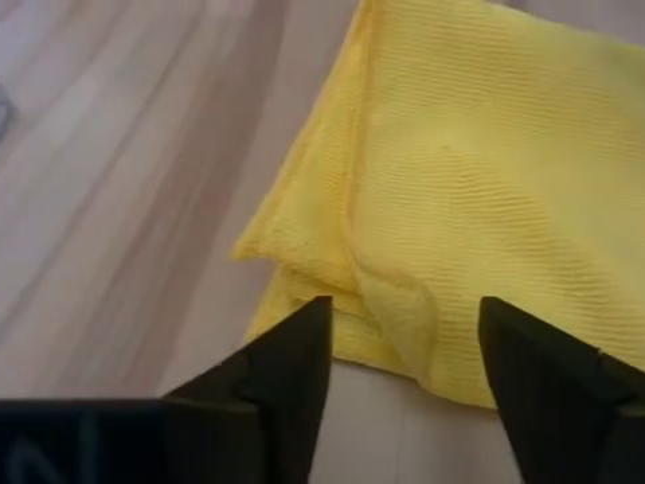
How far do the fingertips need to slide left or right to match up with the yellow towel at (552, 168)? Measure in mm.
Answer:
51 right
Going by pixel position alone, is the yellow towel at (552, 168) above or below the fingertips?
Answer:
above
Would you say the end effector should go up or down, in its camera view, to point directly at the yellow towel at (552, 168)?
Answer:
up
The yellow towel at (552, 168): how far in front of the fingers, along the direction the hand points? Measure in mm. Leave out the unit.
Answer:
53
